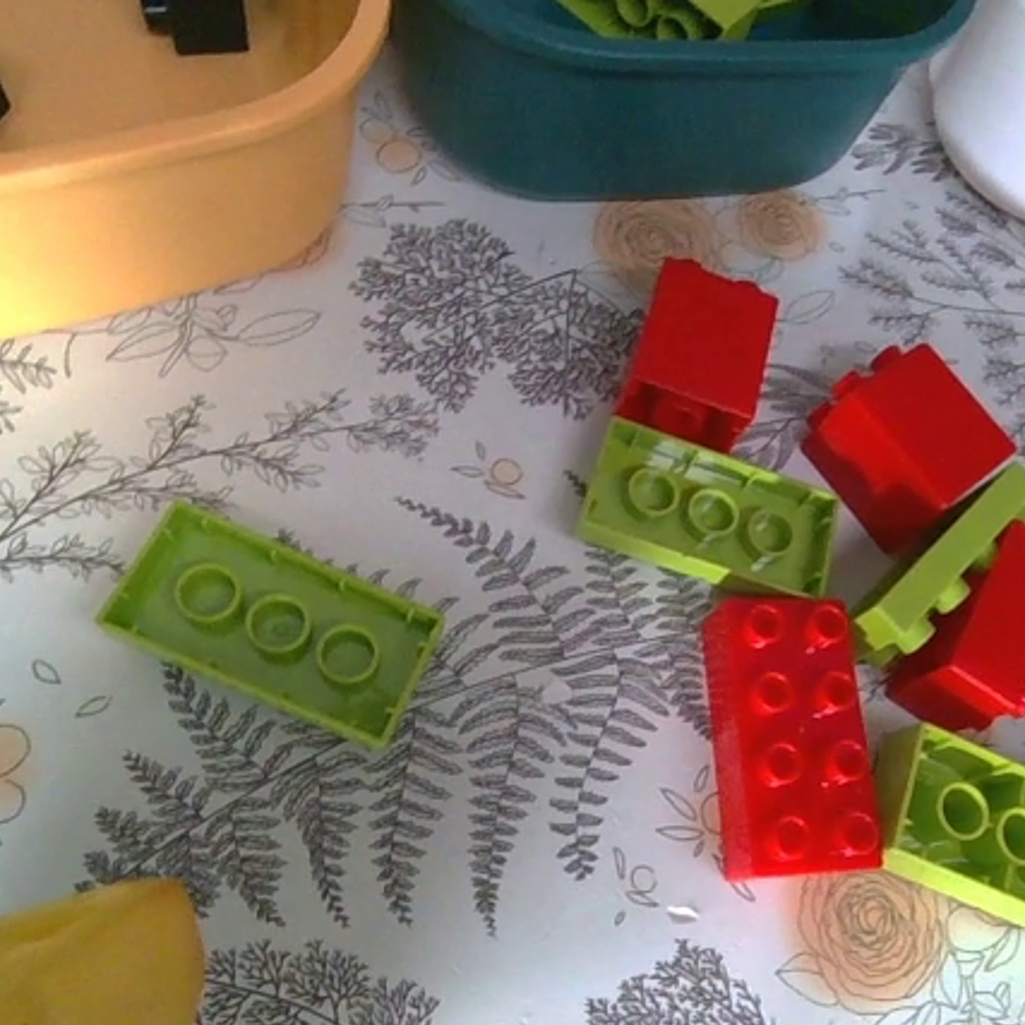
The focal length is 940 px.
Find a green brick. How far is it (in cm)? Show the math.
Position in the image: (217, 598)
Edge pixels: (135, 563), (414, 684)
Size in the image = √((414 - 135)² + (684 - 563)²) = 304 px
Actual size ≈ 6.3 cm
Depth = focal length × actual size / size in the image = 940 × 6.3 / 304 = 19.5 cm
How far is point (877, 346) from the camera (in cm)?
28.4
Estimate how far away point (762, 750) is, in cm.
20.9
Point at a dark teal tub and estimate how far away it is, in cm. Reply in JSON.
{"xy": [548, 109], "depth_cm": 22.8}
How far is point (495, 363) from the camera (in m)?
0.248
